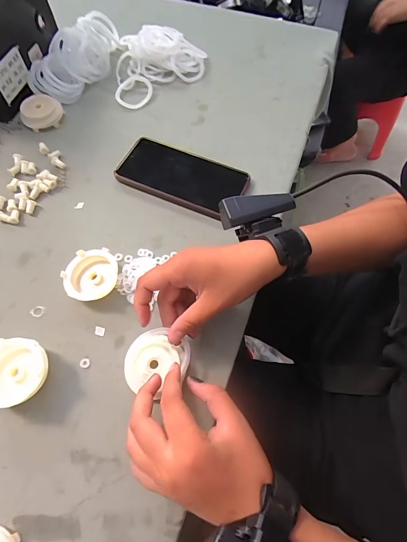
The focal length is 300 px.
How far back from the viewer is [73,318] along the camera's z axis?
32.1cm

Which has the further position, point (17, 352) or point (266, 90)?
point (266, 90)

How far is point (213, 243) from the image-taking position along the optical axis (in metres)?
0.366

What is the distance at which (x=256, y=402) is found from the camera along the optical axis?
1.202ft

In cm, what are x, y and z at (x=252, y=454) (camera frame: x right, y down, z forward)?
(3.5, 13.1, 21.6)

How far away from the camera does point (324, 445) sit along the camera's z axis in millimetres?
335

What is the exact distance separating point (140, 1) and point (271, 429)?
790 millimetres

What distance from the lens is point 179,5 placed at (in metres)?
0.573

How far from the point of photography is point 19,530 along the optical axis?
246mm

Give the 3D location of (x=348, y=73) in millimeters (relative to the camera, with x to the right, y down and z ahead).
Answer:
(469, -639, 975)

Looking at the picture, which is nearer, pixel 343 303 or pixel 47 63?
pixel 343 303

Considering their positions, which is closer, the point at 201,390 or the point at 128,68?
the point at 201,390

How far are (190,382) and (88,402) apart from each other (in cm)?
11.0

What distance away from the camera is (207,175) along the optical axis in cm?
40.3

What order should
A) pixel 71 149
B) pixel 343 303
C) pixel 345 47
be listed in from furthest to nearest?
pixel 345 47 → pixel 71 149 → pixel 343 303

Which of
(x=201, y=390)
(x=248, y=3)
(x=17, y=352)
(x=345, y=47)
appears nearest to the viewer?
(x=201, y=390)

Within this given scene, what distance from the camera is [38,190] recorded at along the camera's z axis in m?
0.386

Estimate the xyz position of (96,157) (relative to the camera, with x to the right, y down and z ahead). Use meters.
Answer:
(-0.152, -0.160, 0.427)

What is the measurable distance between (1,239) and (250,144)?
0.348 meters

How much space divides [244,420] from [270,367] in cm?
14.7

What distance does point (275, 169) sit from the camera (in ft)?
1.354

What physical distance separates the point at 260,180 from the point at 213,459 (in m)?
0.325

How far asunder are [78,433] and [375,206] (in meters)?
0.372
